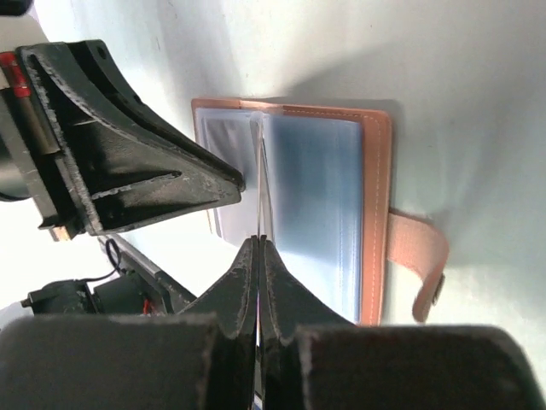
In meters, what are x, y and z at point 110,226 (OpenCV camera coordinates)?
(-0.090, 0.012, 0.201)

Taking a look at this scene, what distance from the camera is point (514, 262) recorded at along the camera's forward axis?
0.12m

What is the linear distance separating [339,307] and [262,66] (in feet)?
0.42

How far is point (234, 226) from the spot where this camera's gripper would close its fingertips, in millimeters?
104

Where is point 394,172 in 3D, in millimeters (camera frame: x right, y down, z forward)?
(47, -13, 145)

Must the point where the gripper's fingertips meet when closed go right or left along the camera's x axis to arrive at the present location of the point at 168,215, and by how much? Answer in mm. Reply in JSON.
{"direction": "left", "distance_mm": 53}

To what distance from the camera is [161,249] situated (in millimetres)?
427

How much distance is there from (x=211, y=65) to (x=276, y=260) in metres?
0.16

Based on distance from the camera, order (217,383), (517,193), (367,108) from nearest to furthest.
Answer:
(217,383)
(517,193)
(367,108)

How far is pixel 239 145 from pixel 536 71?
0.15m

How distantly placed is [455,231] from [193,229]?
0.24 metres

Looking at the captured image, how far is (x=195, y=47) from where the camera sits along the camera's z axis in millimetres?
235

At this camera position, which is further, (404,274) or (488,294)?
(404,274)

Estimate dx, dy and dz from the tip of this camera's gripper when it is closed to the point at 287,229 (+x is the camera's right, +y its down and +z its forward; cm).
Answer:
(1.4, -0.4, 5.3)

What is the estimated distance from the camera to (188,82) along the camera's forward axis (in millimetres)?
256

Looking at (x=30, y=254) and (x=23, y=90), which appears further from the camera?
(x=30, y=254)

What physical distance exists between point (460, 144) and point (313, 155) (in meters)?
0.07

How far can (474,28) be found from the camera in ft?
0.35

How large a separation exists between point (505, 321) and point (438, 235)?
1.41 inches

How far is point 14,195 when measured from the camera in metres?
0.21

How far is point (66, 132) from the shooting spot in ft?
0.60

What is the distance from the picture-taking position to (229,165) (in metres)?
0.22

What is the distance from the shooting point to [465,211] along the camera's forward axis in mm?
127

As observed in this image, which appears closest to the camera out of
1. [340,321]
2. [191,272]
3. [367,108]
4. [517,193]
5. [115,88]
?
[340,321]

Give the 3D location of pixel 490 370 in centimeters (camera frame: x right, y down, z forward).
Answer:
(1.8, 1.4, 3.1)

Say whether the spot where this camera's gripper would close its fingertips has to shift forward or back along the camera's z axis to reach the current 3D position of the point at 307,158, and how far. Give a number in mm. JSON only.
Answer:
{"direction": "forward", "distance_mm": 26}

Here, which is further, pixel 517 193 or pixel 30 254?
pixel 30 254
